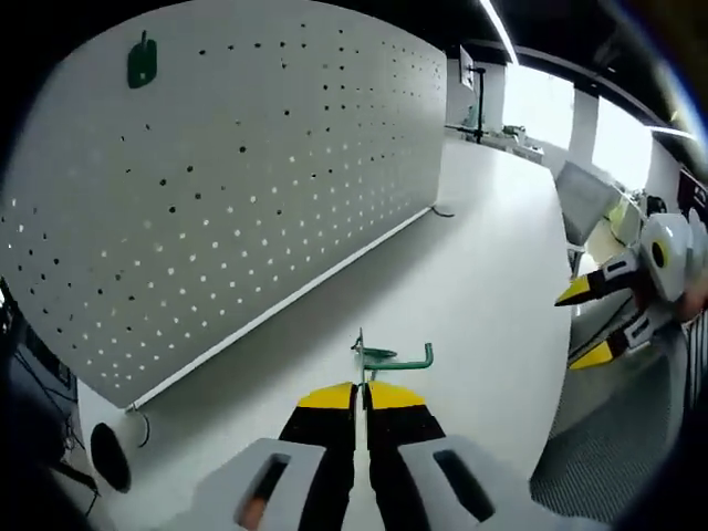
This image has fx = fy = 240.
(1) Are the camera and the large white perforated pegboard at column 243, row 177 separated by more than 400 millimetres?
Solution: no
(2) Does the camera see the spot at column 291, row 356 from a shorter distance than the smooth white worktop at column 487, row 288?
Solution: yes
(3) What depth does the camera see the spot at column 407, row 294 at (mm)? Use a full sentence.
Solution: The spot at column 407, row 294 sits 316 millimetres from the camera.
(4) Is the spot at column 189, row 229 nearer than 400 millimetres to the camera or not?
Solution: yes
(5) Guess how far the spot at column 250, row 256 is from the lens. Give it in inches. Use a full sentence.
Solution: From where the picture was taken, the spot at column 250, row 256 is about 9.2 inches away.
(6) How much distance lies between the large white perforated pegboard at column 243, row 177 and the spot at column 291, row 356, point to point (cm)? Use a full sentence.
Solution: Between the large white perforated pegboard at column 243, row 177 and the spot at column 291, row 356, the distance is 19.6 centimetres.
